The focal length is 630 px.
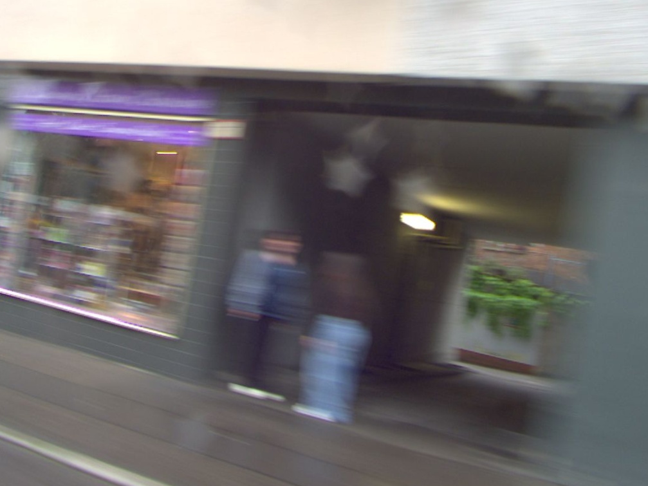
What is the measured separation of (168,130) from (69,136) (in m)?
1.33

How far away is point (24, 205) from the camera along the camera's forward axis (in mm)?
8387

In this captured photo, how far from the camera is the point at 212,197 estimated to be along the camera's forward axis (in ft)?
22.4

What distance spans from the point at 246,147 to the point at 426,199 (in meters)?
6.13

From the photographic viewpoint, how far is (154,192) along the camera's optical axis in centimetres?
1067

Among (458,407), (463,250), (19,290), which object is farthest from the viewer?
(463,250)

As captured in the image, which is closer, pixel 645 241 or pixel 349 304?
pixel 645 241

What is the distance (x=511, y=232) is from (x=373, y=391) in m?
7.27

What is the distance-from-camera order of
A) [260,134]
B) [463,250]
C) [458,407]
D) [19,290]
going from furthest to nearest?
1. [463,250]
2. [458,407]
3. [19,290]
4. [260,134]

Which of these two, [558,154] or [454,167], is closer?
[558,154]

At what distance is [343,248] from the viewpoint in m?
9.88

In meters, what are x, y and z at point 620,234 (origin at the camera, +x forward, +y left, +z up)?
(5.28, -2.40, 0.06)

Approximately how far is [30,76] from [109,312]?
124 inches

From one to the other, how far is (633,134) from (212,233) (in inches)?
161

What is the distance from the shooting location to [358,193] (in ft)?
33.4

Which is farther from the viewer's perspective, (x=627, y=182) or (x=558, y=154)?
(x=558, y=154)

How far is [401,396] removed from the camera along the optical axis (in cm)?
946

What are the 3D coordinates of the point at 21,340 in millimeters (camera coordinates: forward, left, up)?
(7737, 3783, -1172)

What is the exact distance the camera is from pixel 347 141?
340 inches

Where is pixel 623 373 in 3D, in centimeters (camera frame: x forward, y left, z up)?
(509, -236, -99)

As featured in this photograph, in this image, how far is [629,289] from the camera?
5177 millimetres

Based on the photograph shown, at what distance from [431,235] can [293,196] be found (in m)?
6.82

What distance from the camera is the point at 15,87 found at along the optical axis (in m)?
8.30
